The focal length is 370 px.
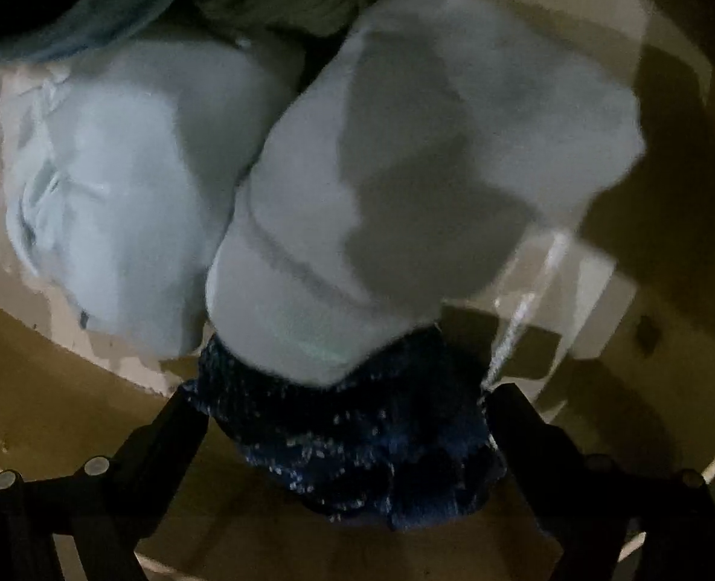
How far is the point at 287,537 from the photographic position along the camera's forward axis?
0.108m

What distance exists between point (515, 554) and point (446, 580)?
3.2 centimetres

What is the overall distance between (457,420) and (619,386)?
0.057 metres

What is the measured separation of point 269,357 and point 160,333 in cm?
3.8

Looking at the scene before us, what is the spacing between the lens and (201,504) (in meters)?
0.107

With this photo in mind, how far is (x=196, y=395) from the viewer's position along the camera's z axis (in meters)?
0.094

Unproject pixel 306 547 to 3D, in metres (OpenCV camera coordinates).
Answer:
(-0.017, 0.089, 0.106)

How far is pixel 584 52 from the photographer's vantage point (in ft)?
0.261

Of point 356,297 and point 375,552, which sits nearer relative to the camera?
point 356,297

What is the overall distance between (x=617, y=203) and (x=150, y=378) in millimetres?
188

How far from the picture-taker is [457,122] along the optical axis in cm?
5.5

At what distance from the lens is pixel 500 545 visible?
12.0 cm

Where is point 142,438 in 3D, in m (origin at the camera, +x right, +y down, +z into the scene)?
(-0.053, 0.037, 0.077)

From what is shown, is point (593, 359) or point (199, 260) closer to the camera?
point (199, 260)

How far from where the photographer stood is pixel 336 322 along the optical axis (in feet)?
0.233

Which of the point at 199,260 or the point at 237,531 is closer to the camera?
the point at 199,260

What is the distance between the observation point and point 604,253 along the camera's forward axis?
10.6 cm

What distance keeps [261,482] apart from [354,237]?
0.109 meters

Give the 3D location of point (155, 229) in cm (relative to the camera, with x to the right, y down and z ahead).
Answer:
(-4.5, -1.4, 7.4)

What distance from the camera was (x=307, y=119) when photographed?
61 mm

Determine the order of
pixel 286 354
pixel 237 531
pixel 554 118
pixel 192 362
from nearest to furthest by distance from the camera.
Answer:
1. pixel 554 118
2. pixel 286 354
3. pixel 237 531
4. pixel 192 362

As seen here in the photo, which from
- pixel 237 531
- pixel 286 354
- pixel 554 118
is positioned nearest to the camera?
pixel 554 118

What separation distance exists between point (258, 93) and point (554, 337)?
0.120 metres
